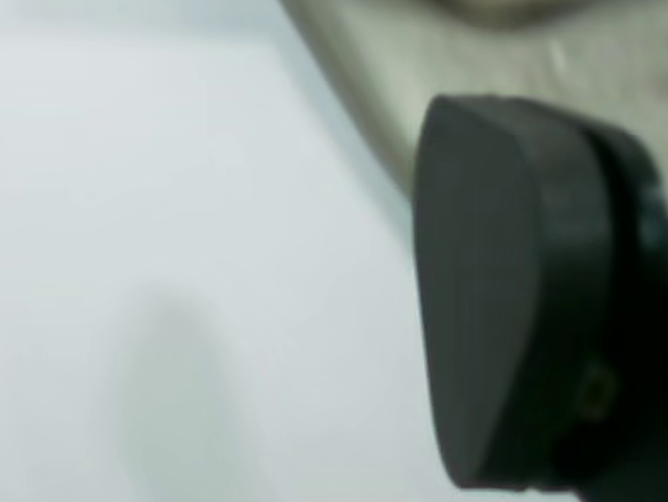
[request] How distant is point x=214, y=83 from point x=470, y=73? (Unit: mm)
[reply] 62
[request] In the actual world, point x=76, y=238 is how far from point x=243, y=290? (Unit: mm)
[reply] 41
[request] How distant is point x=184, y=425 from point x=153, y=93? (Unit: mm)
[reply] 84
